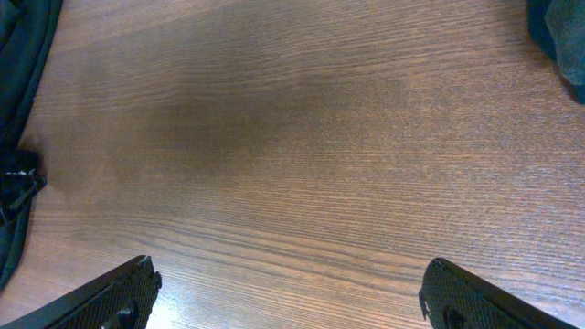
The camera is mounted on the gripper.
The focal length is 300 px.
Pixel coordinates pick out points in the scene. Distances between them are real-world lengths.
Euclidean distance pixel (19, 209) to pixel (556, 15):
59.2 cm
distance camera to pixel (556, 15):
16.7 cm
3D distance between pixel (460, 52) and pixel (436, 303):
20.7 cm
